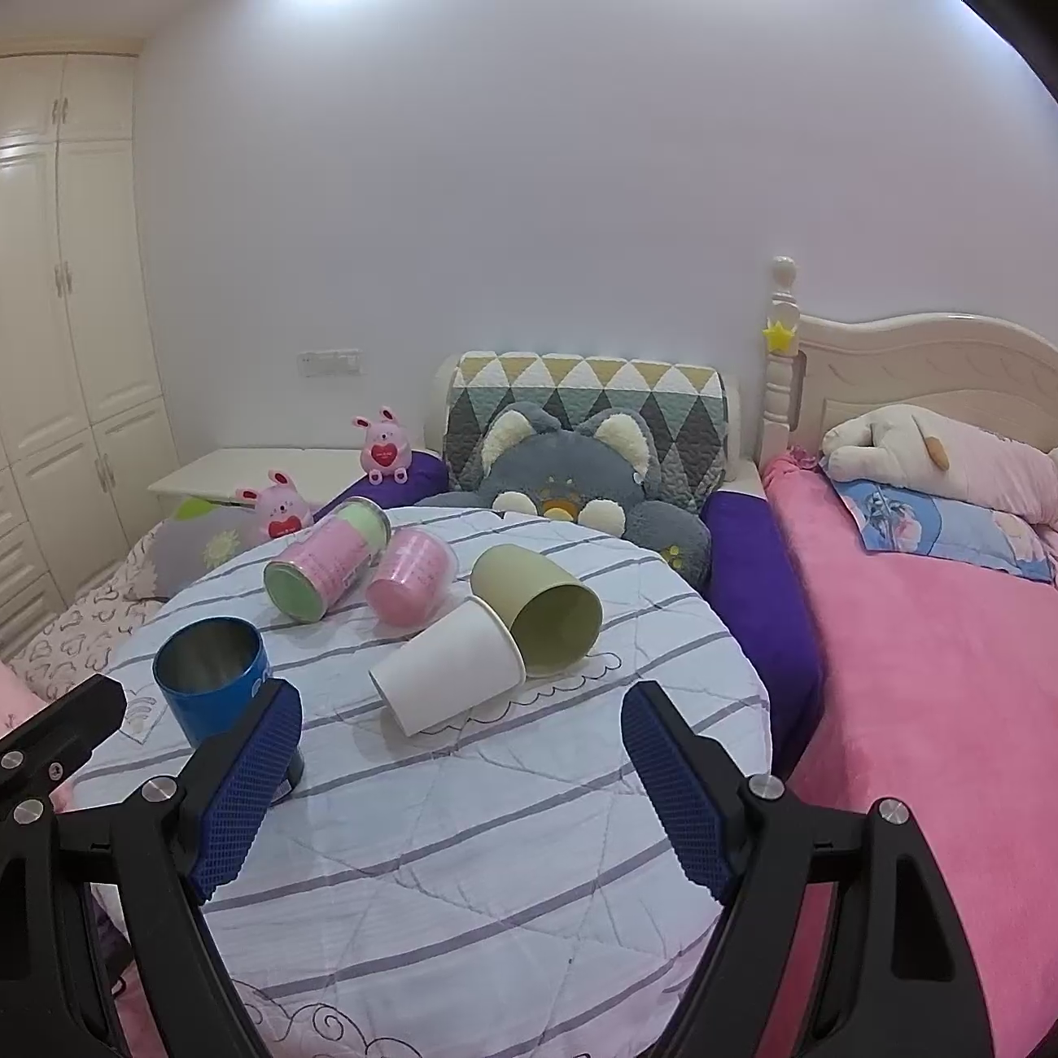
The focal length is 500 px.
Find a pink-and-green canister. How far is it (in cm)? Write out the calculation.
Position in the image: (327, 567)
Endpoints: (305, 535), (355, 584)
Size in pixels = √((355 - 305)² + (584 - 535)²) = 70 px
Physical size ≈ 6.4 cm
Distance from the camera = focal length · physical size / size in pixels = 500 · 6.4 / 70 = 45.7 cm
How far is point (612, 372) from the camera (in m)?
1.07
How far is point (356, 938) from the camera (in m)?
0.19
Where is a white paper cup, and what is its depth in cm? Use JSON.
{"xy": [448, 679], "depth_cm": 30.1}
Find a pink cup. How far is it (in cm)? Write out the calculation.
Position in the image: (408, 576)
Endpoints: (389, 628), (435, 536)
Size in pixels = √((435 - 389)² + (628 - 536)²) = 103 px
Physical size ≈ 8.7 cm
Distance from the camera = focal length · physical size / size in pixels = 500 · 8.7 / 103 = 42.2 cm
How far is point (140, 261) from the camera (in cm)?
149.4
